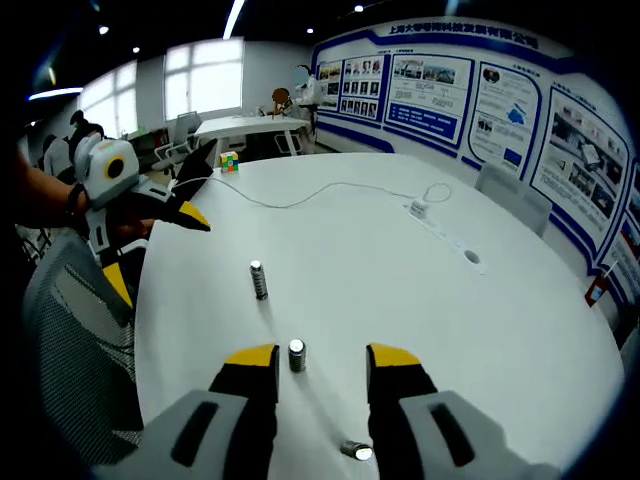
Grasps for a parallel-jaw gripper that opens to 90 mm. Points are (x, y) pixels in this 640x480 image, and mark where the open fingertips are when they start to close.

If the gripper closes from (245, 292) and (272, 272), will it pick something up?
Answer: Yes

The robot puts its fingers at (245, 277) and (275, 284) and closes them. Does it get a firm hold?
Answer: Yes

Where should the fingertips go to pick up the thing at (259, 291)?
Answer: [[248, 284], [269, 279]]

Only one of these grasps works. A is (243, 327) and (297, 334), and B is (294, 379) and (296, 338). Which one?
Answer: B

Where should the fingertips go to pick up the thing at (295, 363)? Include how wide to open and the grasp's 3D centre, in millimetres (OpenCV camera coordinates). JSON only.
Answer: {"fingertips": [[288, 384], [305, 333]], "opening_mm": 57, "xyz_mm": [-24, 105, 176]}

